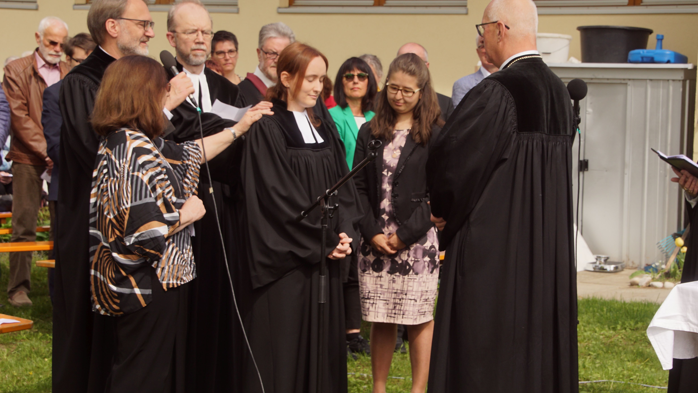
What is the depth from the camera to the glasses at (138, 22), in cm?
677.0
